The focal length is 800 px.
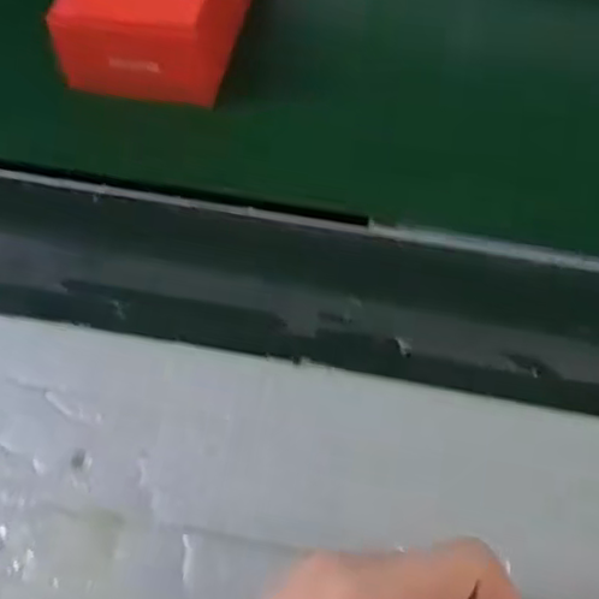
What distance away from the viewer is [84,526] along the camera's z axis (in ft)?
1.163

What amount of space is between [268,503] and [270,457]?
0.019m

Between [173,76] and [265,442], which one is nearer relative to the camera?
[265,442]

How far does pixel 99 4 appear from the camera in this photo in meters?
0.444

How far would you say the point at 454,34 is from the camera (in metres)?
0.676

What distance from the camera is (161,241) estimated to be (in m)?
0.425

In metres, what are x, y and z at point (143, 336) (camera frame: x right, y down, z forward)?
(-0.077, 0.017, 0.400)

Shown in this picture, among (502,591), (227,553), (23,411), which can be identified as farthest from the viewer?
(23,411)

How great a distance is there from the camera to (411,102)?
2.278 ft

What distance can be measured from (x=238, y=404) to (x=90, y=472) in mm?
71

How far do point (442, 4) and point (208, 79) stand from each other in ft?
0.919

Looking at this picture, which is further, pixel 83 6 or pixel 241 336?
pixel 83 6

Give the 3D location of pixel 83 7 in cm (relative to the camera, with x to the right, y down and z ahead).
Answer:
(-12.4, -16.7, 44.2)

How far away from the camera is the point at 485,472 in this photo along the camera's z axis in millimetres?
345

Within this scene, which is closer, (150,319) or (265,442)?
(265,442)

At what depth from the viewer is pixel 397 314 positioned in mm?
394

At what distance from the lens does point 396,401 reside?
1.184 feet

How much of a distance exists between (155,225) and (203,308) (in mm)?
59

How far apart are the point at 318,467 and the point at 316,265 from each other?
0.106 m

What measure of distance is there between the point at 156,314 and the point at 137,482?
0.277 feet

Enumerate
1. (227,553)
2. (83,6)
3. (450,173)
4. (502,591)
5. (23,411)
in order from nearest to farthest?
(502,591)
(227,553)
(23,411)
(83,6)
(450,173)

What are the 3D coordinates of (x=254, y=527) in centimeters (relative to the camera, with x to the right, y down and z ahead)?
(-1.9, 9.5, 34.7)

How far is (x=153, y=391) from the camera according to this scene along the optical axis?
381 millimetres
